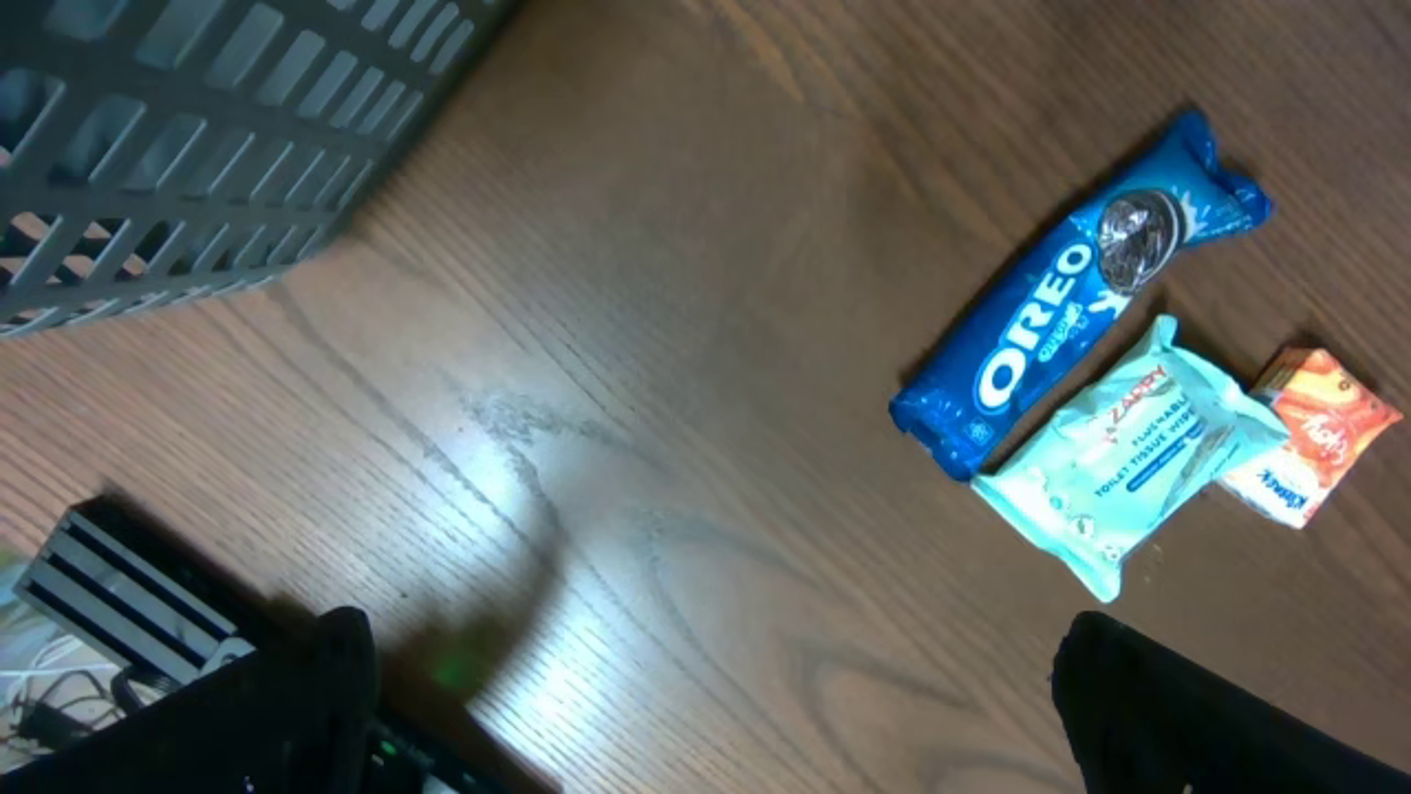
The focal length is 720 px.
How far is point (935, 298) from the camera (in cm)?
35.7
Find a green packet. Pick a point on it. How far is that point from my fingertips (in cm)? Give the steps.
Where the fingertips would meet: at (703, 651), depth ≈ 9.5 cm
Green packet: at (1162, 426), depth ≈ 32.2 cm
Ahead = object depth - fingertip depth = 32.2 - 9.5 = 22.7 cm
Right of the fingertips ≈ 20.6 cm
Down from the fingertips ≈ -2.1 cm
Distance = √(ahead² + right² + down²) = √(22.7² + 20.6² + (-2.1)²) = 30.7 cm
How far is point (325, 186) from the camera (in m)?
0.284
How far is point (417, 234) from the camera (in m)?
0.356
